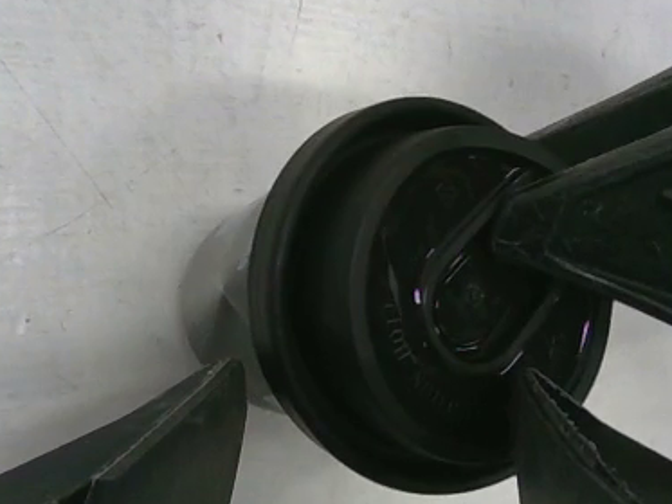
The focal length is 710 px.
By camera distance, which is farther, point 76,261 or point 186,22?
point 186,22

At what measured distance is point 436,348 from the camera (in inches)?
5.41

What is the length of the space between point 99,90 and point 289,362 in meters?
0.120

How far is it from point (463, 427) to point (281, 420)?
106 mm

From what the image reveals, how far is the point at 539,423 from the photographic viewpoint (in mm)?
111

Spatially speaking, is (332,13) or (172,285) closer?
(172,285)

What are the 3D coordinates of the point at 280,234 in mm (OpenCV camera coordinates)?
(-10, -3, 136)

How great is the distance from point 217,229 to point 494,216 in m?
0.108

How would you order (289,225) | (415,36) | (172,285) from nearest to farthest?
(289,225), (172,285), (415,36)

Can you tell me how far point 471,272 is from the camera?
0.146m

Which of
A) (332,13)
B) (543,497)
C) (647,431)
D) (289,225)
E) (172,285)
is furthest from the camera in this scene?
(647,431)

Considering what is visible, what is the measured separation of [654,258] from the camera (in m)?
0.139

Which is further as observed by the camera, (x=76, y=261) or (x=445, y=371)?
(x=76, y=261)

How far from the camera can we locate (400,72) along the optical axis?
27.4 cm

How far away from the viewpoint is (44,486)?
84 millimetres

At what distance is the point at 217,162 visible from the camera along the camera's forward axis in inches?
9.08

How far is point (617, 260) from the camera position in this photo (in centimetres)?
14.1

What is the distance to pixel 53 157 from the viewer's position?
8.07 inches

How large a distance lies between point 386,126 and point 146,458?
0.279ft

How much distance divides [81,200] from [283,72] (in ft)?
0.266

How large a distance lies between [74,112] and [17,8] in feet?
0.099

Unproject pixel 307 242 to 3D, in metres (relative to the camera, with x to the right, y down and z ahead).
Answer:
(-0.005, -0.002, 0.139)

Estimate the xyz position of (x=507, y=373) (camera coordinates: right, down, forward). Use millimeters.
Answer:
(36, 26, 146)
